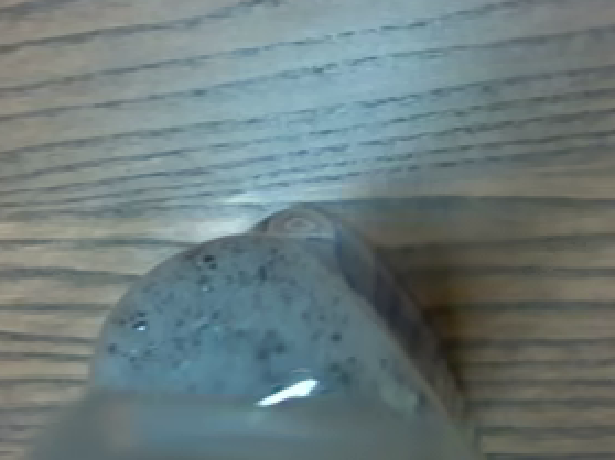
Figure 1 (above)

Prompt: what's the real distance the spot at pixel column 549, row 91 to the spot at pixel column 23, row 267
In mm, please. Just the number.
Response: 144

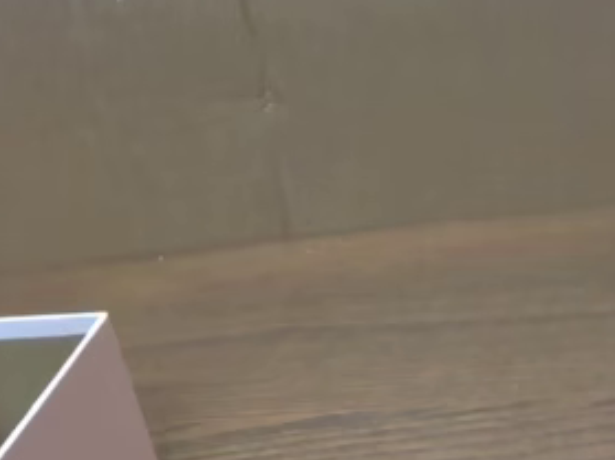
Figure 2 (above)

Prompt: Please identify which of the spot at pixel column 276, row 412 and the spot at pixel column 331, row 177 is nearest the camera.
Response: spot at pixel column 276, row 412

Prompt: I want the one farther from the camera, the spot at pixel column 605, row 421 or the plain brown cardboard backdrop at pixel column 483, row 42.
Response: plain brown cardboard backdrop at pixel column 483, row 42

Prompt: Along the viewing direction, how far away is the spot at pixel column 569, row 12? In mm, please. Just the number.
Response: 543

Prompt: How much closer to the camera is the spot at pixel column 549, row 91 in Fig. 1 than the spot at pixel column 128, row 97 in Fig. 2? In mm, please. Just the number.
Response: 425

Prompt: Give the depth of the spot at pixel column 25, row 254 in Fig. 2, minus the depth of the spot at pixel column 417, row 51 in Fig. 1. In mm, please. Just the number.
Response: 498

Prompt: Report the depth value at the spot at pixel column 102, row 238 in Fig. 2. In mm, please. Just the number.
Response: 663

